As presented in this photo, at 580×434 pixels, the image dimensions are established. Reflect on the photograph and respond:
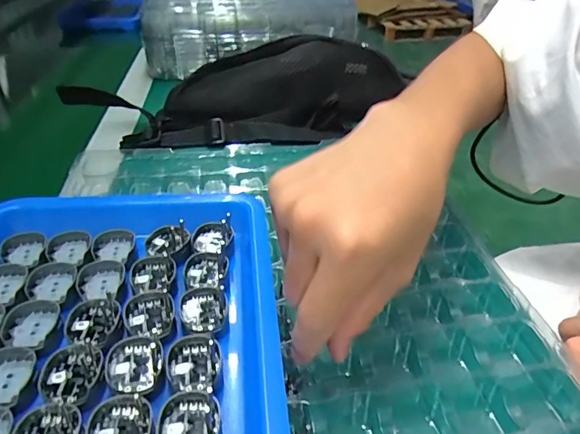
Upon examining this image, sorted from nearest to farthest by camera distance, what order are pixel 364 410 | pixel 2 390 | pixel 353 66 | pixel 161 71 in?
pixel 2 390 < pixel 364 410 < pixel 353 66 < pixel 161 71

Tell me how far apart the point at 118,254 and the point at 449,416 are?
0.205 meters

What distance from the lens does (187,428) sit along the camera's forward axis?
178mm

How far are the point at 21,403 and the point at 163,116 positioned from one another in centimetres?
35.8

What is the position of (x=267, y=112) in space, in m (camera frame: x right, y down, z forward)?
(-0.025, -0.116, 0.484)

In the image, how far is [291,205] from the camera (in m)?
0.188

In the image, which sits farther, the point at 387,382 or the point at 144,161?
the point at 144,161

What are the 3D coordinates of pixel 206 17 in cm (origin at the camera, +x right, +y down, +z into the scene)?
(-11.4, -27.0, 59.1)

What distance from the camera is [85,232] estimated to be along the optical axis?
10.87 inches

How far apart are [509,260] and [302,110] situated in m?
0.266

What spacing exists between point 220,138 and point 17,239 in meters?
0.234

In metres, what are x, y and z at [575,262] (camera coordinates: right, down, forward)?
(0.254, 0.041, 0.390)

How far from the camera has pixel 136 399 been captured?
186 millimetres

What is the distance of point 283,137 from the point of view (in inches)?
18.52

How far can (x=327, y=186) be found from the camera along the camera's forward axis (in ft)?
0.620

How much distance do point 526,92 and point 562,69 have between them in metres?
0.025

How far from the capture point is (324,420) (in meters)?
0.216

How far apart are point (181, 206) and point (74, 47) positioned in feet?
2.519

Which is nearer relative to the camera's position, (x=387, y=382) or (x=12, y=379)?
(x=12, y=379)

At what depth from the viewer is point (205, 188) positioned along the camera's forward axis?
0.394m

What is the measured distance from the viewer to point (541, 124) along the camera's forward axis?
30.0 centimetres

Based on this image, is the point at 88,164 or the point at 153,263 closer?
the point at 153,263

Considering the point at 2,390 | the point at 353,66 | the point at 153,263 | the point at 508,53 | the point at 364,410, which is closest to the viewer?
the point at 2,390
